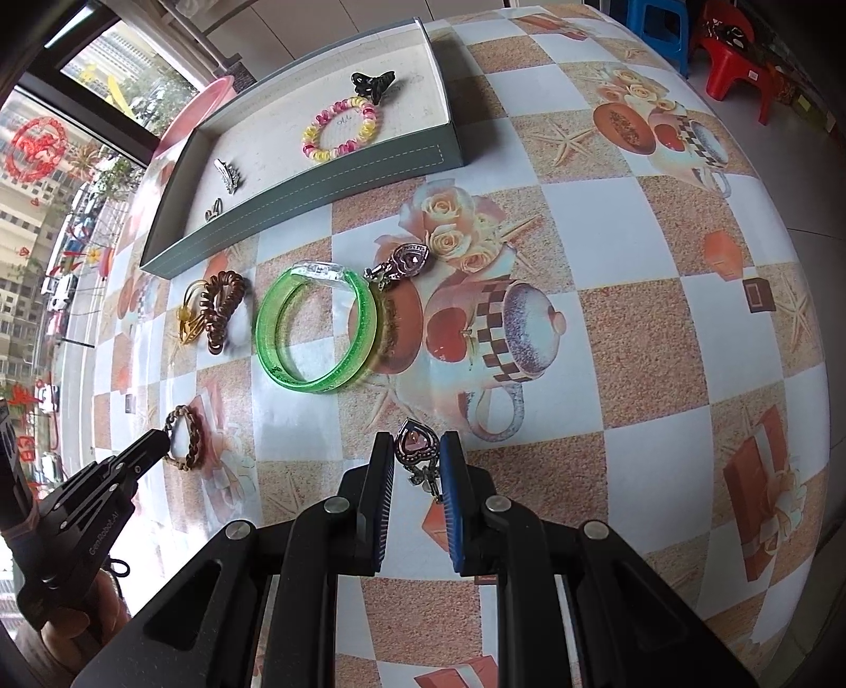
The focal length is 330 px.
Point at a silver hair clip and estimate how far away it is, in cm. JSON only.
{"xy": [406, 261], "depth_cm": 16.3}
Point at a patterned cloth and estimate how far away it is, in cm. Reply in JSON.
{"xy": [633, 352], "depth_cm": 12.7}
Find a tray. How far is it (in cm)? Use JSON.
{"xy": [257, 132], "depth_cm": 24.3}
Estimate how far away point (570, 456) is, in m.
0.13
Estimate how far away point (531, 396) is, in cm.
13.9
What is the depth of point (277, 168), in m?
0.21
